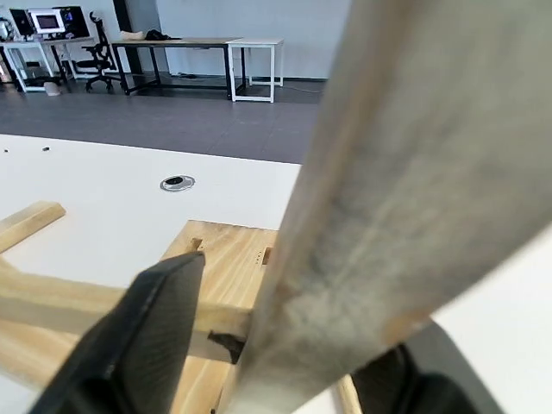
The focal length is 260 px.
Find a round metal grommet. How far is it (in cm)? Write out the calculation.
Pixel: (177, 183)
Edges: (159, 185), (194, 181)
Apparent size = √((194 - 159)² + (185 - 181)²) = 35 px
True size ≈ 4.9 cm
Depth = focal length · true size / apparent size = 260 · 4.9 / 35 = 36.4 cm
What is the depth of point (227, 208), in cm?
34.2
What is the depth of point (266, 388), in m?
0.076
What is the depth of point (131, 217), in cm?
32.8
